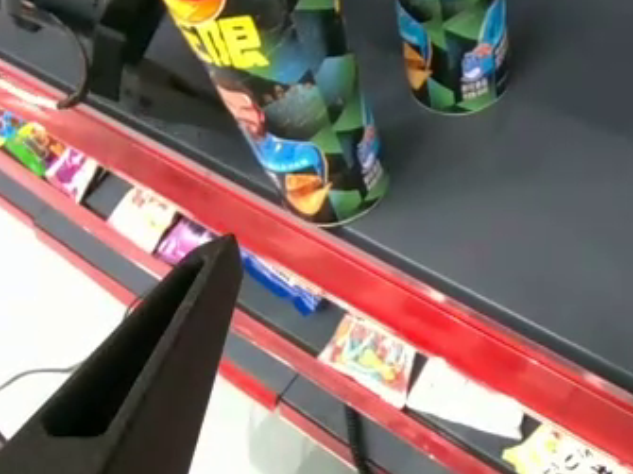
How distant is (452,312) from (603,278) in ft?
0.260

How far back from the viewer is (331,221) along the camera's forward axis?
1.182ft

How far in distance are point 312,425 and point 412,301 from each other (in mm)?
920

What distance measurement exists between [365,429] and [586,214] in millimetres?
897

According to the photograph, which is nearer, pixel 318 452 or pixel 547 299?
pixel 547 299

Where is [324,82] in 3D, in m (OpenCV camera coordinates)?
(0.005, -0.067, 0.281)

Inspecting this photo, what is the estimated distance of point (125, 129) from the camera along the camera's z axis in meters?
0.473

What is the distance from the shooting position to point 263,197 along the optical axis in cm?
39.6

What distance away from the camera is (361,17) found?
469mm

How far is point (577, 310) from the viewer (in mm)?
290

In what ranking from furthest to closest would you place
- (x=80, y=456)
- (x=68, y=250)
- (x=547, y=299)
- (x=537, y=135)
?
(x=68, y=250) > (x=537, y=135) > (x=547, y=299) > (x=80, y=456)

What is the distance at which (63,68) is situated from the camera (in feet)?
1.765

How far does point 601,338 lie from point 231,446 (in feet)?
3.664

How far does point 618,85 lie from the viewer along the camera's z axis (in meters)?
0.362

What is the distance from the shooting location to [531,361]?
0.956 feet

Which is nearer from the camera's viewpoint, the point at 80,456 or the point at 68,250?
the point at 80,456

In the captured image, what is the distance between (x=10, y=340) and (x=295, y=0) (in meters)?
1.710

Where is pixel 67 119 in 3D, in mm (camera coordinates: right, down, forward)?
(-186, -88, 525)

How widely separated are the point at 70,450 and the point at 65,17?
33.6 centimetres

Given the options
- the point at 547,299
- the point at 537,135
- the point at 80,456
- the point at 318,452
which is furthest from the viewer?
the point at 318,452

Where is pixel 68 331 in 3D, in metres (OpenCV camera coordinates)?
(-0.615, 0.246, 1.707)

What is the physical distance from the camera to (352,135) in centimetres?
31.3

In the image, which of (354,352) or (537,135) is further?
(354,352)
